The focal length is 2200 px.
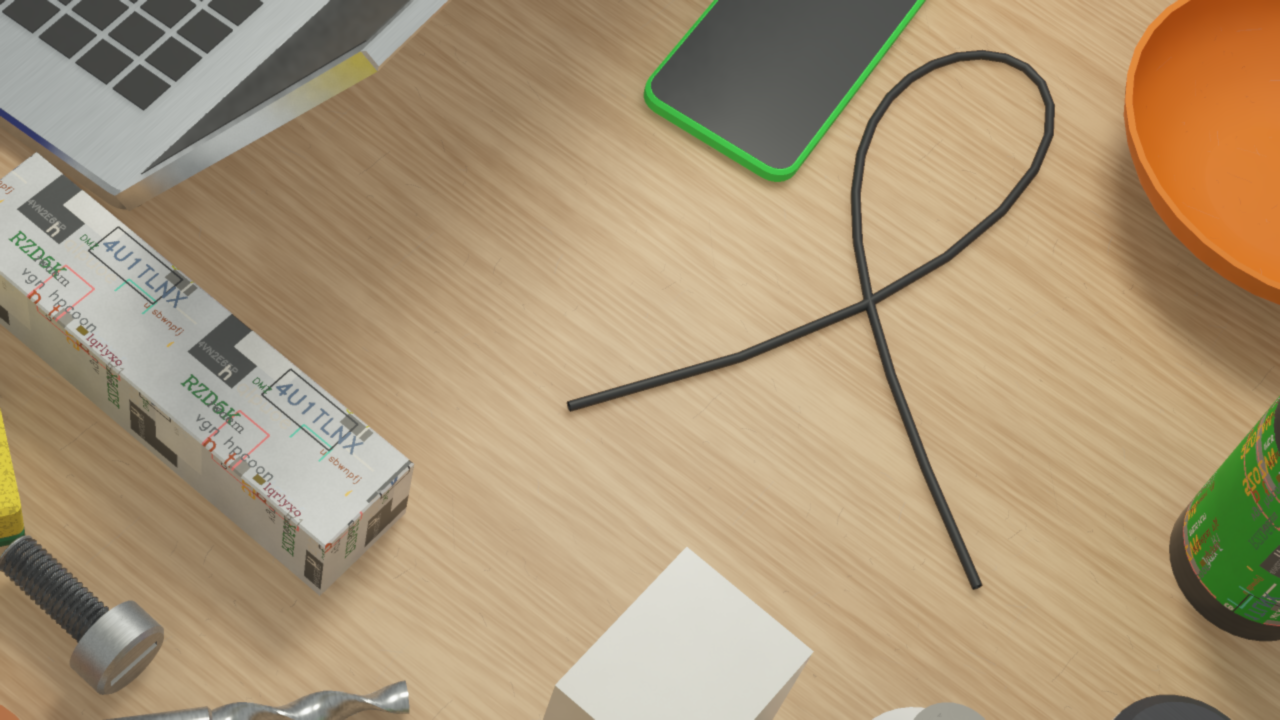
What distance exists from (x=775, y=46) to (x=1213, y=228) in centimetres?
20.2

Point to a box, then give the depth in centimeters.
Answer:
[192,380], 77.7 centimeters

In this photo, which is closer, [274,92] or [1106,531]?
[274,92]

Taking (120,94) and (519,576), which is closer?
(519,576)

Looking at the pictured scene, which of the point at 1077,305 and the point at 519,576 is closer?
the point at 519,576

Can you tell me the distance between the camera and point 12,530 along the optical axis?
76.7 centimetres

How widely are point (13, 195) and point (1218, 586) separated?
469mm

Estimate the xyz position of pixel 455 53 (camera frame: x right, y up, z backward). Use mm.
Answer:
(-77, 128, -922)

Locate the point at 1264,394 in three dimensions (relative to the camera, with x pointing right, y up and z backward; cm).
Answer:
(25.6, -1.4, -90.4)

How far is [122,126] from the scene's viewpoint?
33.89 inches

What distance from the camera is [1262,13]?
3.186 feet

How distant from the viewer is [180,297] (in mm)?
794

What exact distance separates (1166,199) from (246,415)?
37.8 centimetres

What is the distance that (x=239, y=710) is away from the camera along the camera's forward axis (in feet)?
2.463

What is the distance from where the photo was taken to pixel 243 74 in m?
0.883

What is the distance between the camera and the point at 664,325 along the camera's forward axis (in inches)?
34.29

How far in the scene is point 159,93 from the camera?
0.870 meters

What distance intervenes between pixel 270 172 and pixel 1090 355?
0.339 meters
